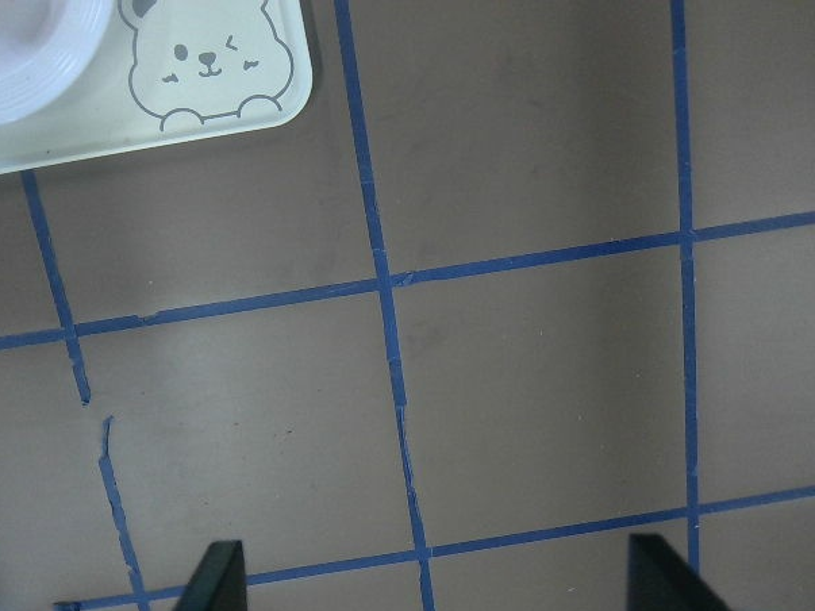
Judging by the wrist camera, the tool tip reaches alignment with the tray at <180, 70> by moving up.
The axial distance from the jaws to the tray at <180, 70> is 307 mm.
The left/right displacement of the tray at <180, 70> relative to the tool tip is 158 mm to the left.
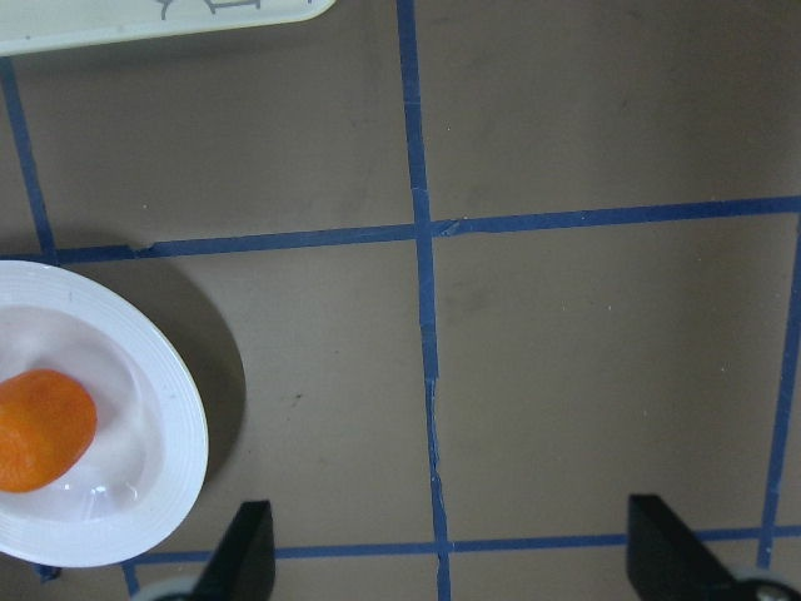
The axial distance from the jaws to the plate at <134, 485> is 242 mm.
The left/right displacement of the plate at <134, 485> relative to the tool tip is 203 mm to the left.
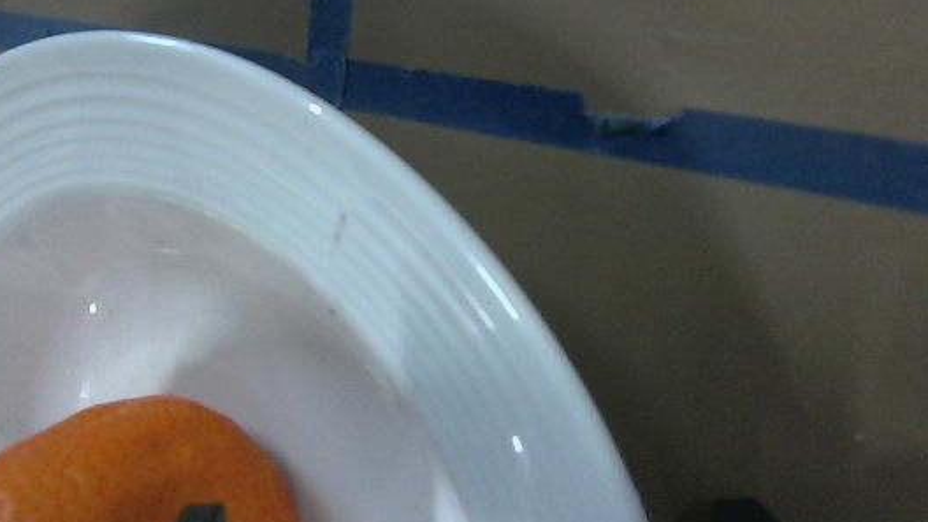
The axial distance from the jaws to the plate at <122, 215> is 16 mm.
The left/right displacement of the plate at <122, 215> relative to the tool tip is 70 mm to the left.
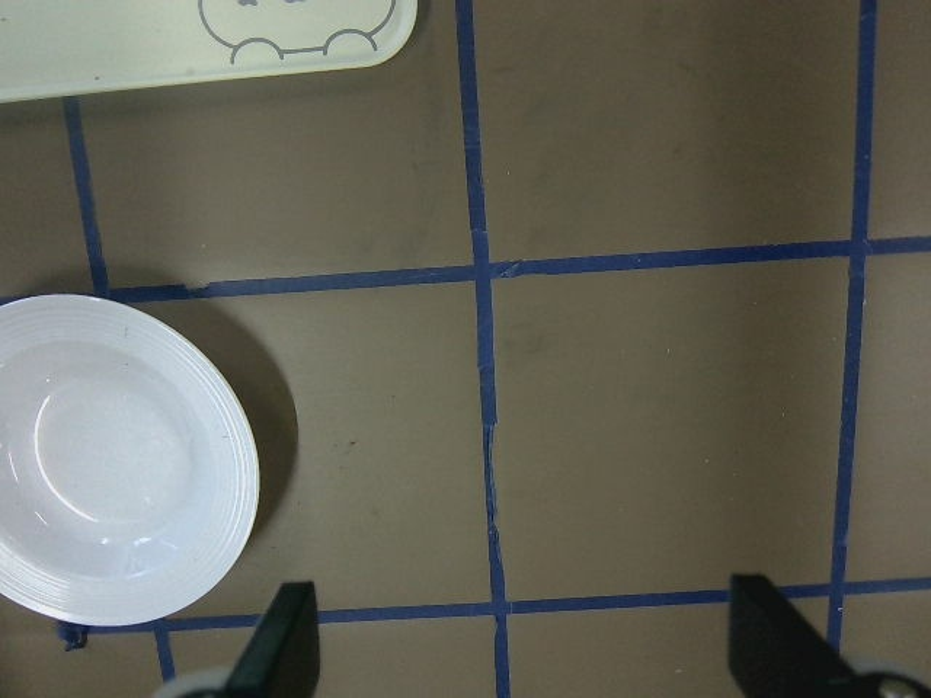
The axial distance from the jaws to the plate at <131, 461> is 294 mm.
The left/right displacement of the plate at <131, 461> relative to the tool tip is 241 mm to the left.
